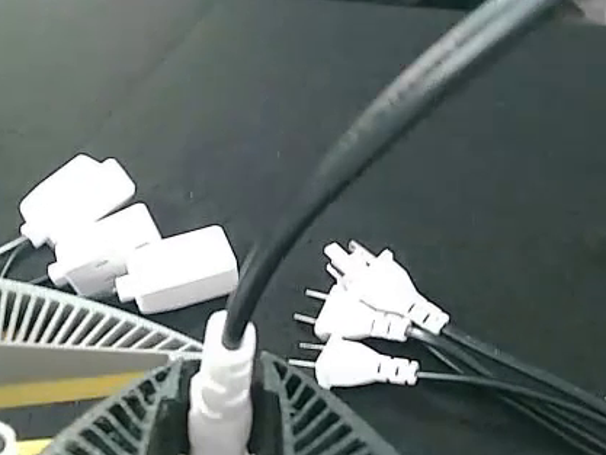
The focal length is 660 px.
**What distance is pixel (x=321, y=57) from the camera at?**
41.3 cm.

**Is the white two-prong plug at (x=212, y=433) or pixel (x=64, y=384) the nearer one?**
The white two-prong plug at (x=212, y=433).

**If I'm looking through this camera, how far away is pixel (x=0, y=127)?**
40.3 cm.

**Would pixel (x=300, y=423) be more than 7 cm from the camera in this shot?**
Yep.

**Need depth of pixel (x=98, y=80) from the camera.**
42.6 cm.

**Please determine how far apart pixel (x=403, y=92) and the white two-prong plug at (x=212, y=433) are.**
7.1 cm.

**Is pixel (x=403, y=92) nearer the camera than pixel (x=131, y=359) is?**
Yep.

